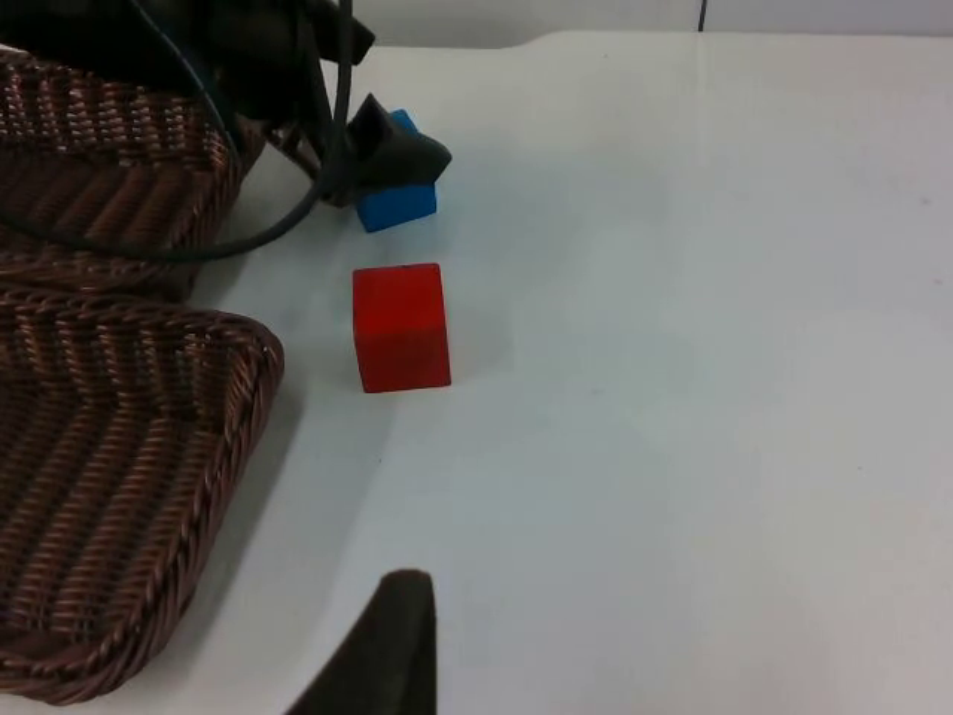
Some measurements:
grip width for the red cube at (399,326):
5 centimeters
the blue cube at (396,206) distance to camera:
58 centimeters
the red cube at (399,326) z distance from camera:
46 centimeters
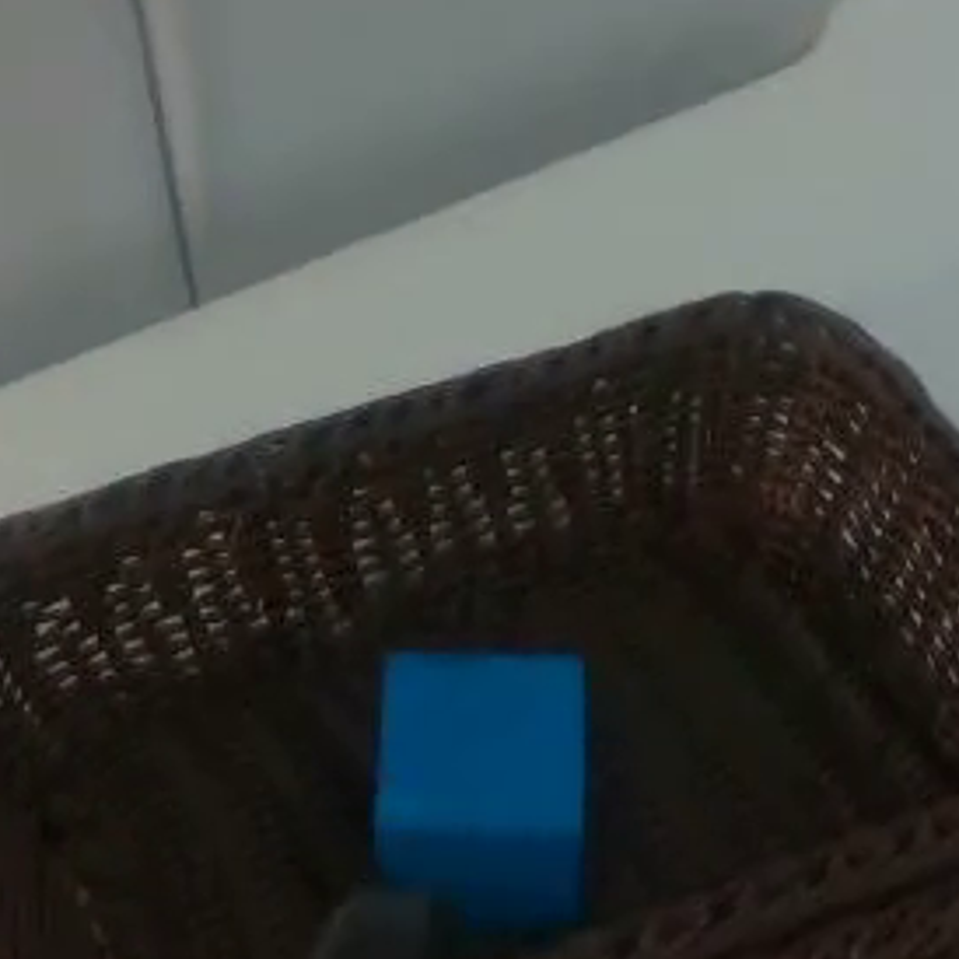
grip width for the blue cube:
5 centimeters
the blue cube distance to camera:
51 centimeters
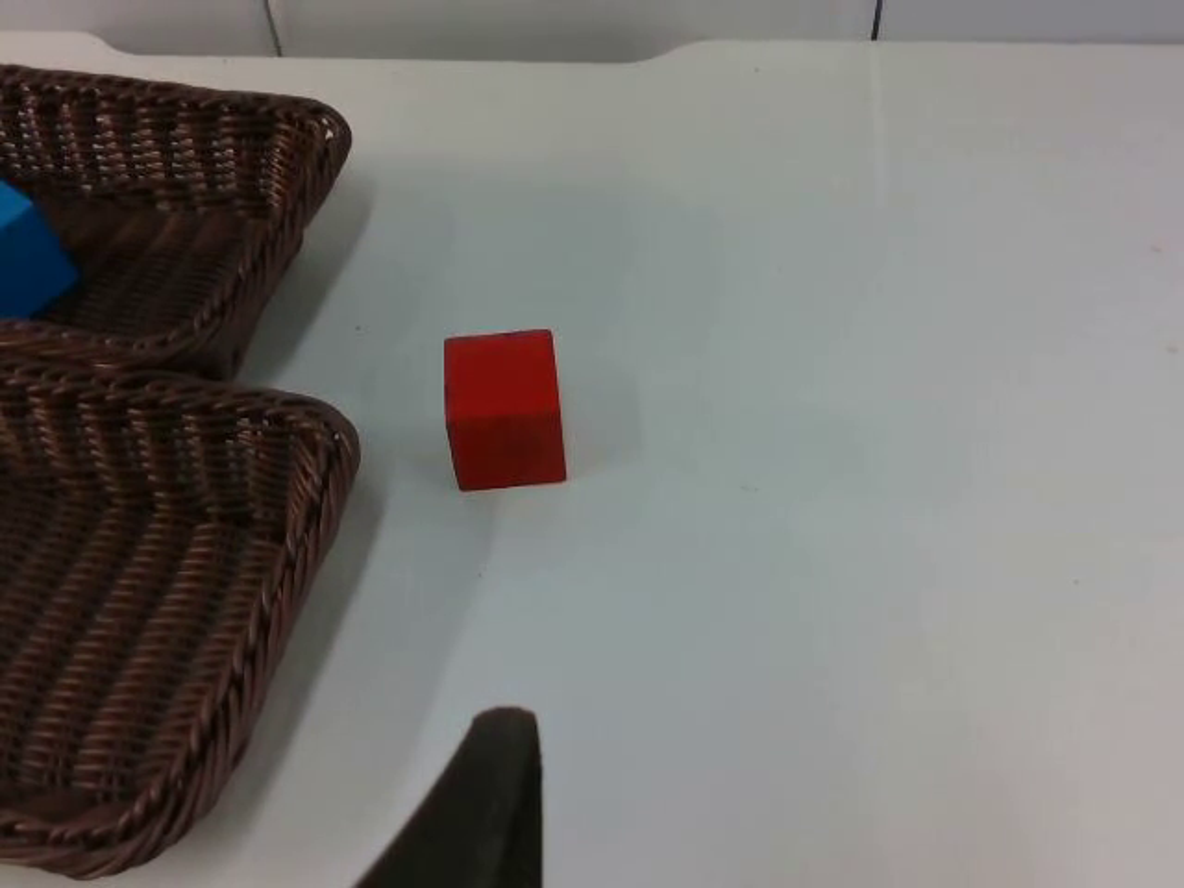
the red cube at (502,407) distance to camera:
46 centimeters
